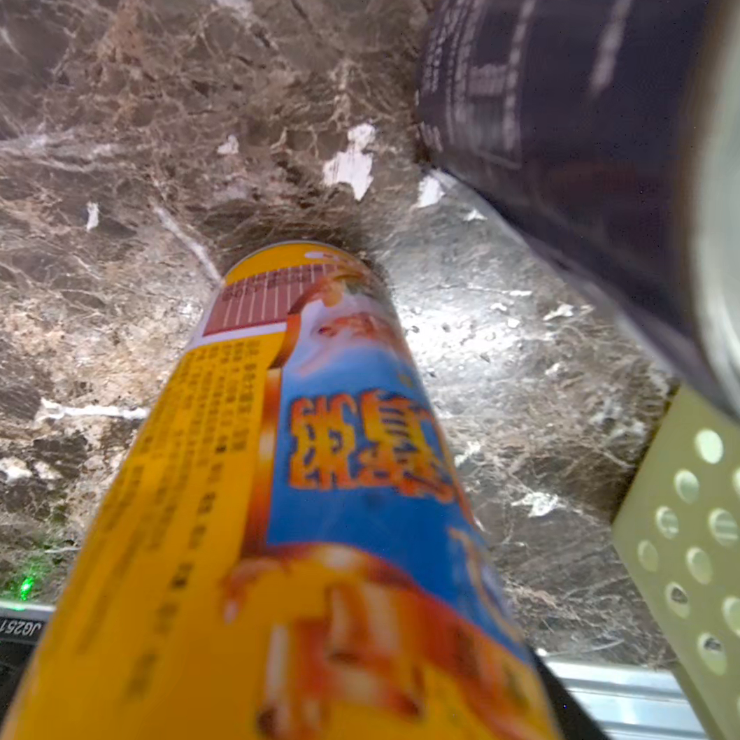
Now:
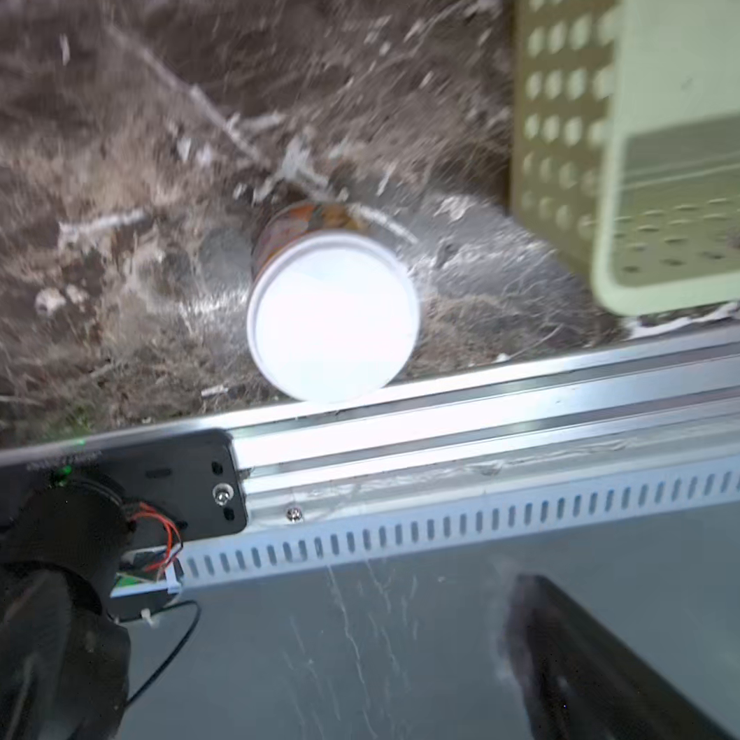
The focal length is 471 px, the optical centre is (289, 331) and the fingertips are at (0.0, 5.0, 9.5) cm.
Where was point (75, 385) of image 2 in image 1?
[25, 556]
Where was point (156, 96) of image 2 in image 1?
[200, 297]
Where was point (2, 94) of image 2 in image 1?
out of view
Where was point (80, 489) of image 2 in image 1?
[4, 678]
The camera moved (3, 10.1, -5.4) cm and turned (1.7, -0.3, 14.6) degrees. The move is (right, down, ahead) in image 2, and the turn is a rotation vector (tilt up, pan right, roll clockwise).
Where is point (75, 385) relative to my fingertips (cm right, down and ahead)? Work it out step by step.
Same point in image 1: (25, 556)
Lens distortion: small
Corrected for the turn = (25, 556) rotated by (-1.7, 0.3, -14.6) degrees = (92, 633)
Disparity in y = 633 − 385 = 248 px
Pixels from centre = 633 − 331 = 302 px
Depth = (focal length × move down − pixels from centre × move ahead) ÷ disparity = (471 × 10.1 − 302 × (-5.4)) ÷ 248 = (4757.1 − (-1630.8)) ÷ 248 = 6387.9 ÷ 248 = 25.8 cm
Right of the camera ≈ -11.7 cm
Down from the camera ≈ 2.8 cm
From the fingertips = (right, down, depth) − fingertips = (-11.7, 2.8, 25.8) − (0.0, 5.0, 9.5) = (-11.7, -2.2, 16.3) cm
Between the fingers? no
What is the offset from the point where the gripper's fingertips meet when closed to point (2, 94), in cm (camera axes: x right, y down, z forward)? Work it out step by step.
Same point in image 1: out of view, so can't triangulate
Estimated depth ≈ 20.8 cm
Right of the camera ≈ -12.7 cm
Down from the camera ≈ -9.8 cm
From the fingertips = (right, down, depth) − fingertips = (-12.7, -9.8, 20.8) − (0.0, 5.0, 9.5) = (-12.7, -14.8, 11.3) cm
Between the fingers? no
